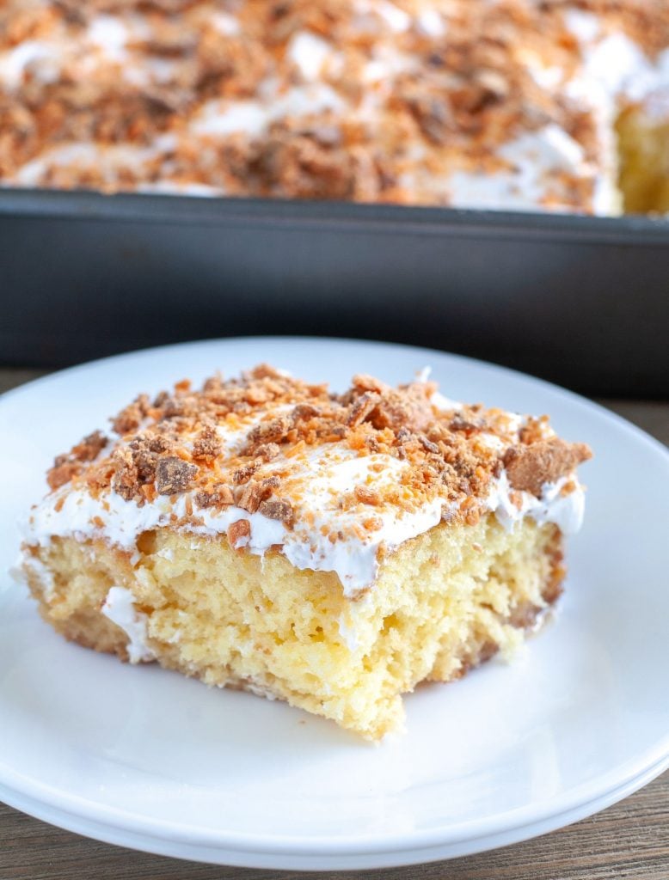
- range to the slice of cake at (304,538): 11.0 inches
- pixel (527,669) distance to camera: 12.0 inches
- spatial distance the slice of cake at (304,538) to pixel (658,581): 3.0 inches
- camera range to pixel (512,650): 12.1 inches
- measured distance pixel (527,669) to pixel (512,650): 0.2 inches
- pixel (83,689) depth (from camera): 11.7 inches
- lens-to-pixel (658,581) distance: 12.5 inches
